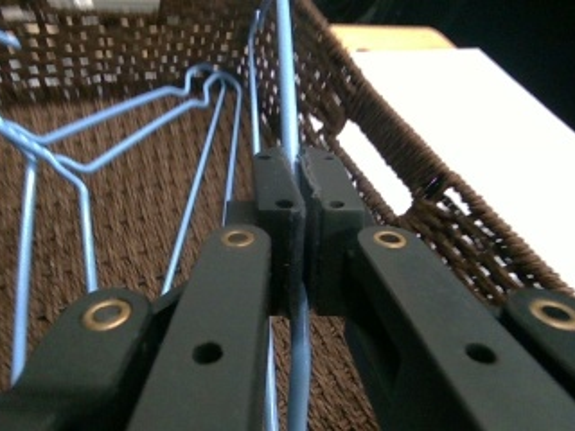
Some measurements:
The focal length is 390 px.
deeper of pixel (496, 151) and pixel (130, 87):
pixel (496, 151)
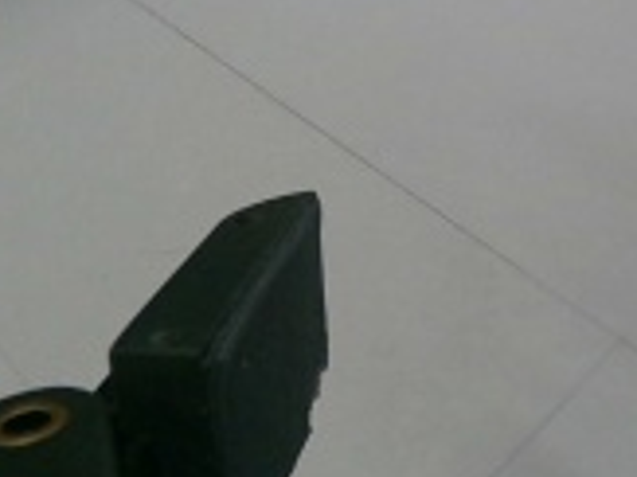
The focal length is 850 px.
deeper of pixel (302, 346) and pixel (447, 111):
pixel (447, 111)
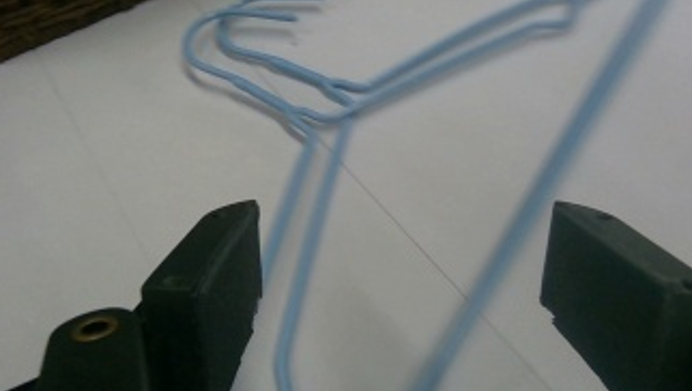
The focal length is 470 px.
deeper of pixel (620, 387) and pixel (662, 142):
pixel (662, 142)
